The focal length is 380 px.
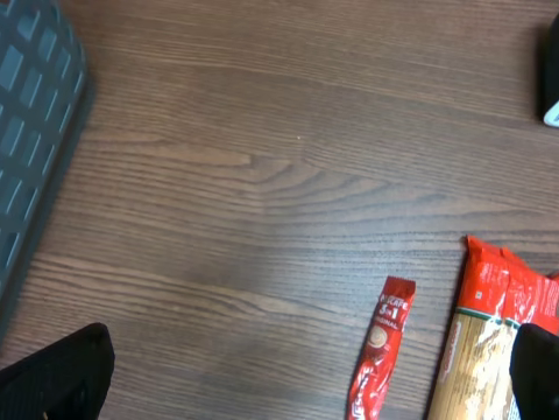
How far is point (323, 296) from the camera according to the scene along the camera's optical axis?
0.33 meters

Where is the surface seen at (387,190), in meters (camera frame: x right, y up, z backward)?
(0.101, 0.018, -0.348)

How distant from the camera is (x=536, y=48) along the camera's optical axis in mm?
380

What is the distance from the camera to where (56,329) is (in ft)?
1.07

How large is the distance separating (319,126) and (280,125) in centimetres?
3.8

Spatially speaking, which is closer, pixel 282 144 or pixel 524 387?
pixel 524 387

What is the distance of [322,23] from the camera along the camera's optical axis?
390 millimetres

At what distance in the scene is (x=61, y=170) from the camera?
1.146 ft

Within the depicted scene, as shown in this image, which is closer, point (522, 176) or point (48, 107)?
point (48, 107)

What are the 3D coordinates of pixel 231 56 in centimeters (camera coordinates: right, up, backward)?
(-4.8, 15.3, -38.2)

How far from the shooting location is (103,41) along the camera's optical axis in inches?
15.26

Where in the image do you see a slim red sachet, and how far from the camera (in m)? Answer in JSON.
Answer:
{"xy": [381, 348], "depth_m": 0.302}

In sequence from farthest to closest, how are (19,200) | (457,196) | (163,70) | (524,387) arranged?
(163,70), (457,196), (19,200), (524,387)

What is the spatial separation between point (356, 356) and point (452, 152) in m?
0.21

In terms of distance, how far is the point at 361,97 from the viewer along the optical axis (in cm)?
37.0

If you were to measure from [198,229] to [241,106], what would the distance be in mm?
125

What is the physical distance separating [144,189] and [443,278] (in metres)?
0.28

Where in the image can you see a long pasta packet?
(489, 338)

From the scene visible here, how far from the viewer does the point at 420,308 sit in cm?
32.4
